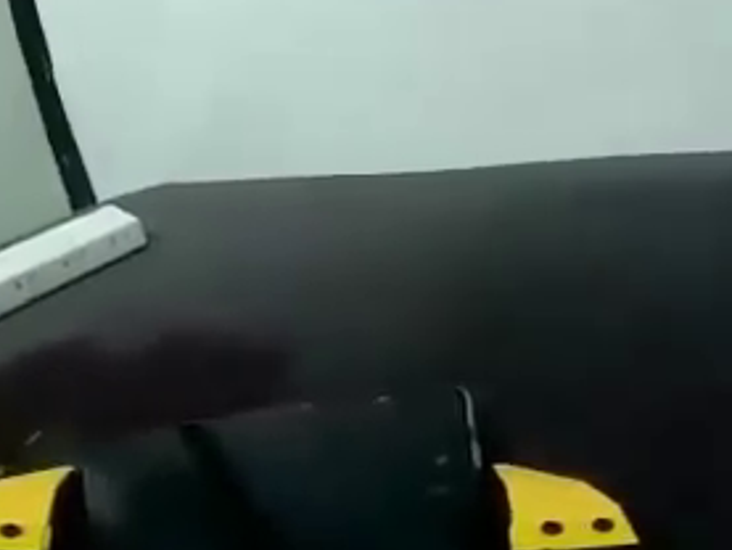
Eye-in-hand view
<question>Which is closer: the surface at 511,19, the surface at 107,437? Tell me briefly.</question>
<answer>It looks like the surface at 107,437 is nearer.</answer>
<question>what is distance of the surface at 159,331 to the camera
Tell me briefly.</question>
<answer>I'd say 0.272 meters.</answer>
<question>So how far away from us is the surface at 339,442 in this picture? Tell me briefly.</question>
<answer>0.121 meters or so.</answer>
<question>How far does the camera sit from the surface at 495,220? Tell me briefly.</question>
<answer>About 0.301 meters from the camera.</answer>
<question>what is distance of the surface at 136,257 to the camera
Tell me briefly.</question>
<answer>Depth: 0.430 meters.</answer>
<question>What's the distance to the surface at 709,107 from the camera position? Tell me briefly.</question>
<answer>It's 0.294 meters away.</answer>
